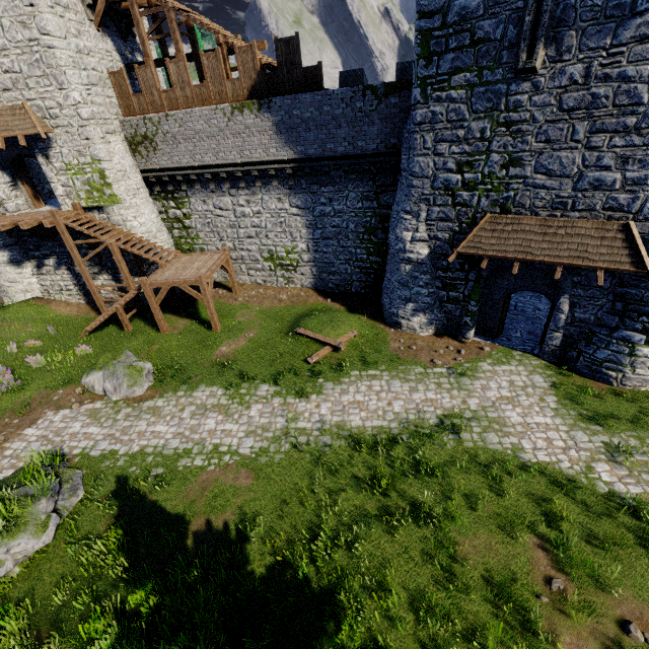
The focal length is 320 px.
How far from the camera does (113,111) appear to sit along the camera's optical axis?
17594 mm

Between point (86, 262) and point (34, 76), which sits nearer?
point (34, 76)

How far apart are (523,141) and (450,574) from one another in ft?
42.7

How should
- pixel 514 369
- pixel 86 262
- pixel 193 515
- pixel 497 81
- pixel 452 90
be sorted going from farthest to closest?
pixel 86 262 → pixel 514 369 → pixel 452 90 → pixel 497 81 → pixel 193 515

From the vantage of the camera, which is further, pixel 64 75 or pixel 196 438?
pixel 64 75

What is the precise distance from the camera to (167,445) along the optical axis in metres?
11.7

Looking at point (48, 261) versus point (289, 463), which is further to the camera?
point (48, 261)

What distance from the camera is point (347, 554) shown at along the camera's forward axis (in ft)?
27.2

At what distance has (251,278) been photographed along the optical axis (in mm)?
21562

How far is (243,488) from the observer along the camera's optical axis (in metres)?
10.1

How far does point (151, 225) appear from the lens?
1917 centimetres

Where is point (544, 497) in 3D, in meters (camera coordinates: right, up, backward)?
(6.12, -4.82, -9.04)

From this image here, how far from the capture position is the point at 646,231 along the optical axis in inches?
406

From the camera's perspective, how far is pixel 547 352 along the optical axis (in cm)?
1363

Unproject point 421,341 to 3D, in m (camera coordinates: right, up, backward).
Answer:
(4.67, -0.81, -15.66)

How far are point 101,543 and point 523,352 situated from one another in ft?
54.3

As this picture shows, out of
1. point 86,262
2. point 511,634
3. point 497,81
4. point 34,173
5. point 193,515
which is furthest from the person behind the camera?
point 34,173

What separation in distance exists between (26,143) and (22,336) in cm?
1043

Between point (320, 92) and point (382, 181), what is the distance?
468 centimetres

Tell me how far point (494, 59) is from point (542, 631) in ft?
49.9

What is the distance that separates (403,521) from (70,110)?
73.7 ft

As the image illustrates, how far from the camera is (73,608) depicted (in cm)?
762

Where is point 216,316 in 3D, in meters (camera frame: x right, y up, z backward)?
(-5.70, 0.40, -17.14)
